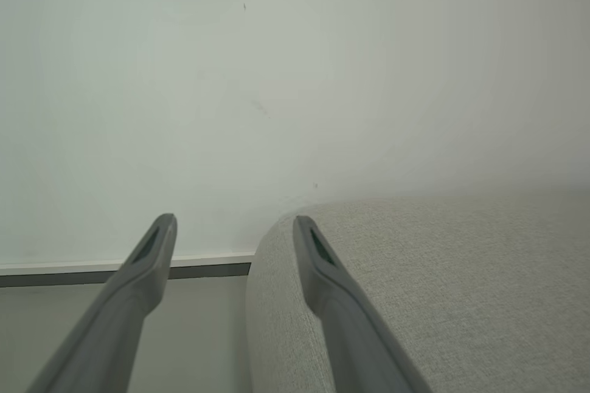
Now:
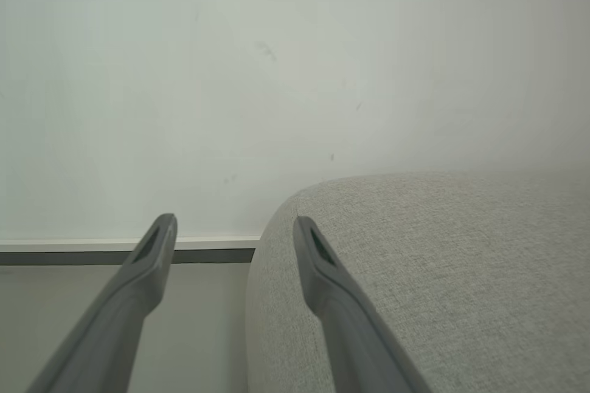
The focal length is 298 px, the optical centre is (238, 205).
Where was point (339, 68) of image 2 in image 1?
[308, 116]
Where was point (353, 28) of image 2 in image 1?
[316, 86]
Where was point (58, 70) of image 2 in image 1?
[84, 125]
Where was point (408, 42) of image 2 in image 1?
[361, 94]
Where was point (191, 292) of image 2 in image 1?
[195, 302]
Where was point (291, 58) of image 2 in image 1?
[269, 110]
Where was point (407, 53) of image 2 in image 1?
[361, 102]
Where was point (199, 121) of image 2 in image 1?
[198, 160]
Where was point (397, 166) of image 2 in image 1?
[363, 189]
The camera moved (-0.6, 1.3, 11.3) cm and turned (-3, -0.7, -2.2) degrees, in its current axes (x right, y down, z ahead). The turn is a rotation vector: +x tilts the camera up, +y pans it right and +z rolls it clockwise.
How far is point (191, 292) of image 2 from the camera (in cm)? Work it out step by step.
Same point in image 1: (195, 302)
Lens distortion: small
With the camera's turn undone = (195, 302) rotated by (3, 0.7, 2.2) degrees = (196, 283)
Parallax in y = 283 - 292 = -9 px, too small to triangulate
Estimated depth ≈ 60.5 cm
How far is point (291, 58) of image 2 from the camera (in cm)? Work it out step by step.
Same point in image 1: (269, 110)
Lens distortion: small
With the camera's turn undone = (269, 110) rotated by (3, 0.7, 2.2) degrees = (277, 94)
Parallax in y = 94 - 58 = 36 px
Pixels from centre = 94 - 205 = -111 px
Depth = (focal length · move down - pixels from centre · move ahead) / parallax = (298 · 1.3 - (-111) · 11.3) / 36 = (387.4 - (-1254.3)) / 36 = 1641.7 / 36 = 45.6 cm
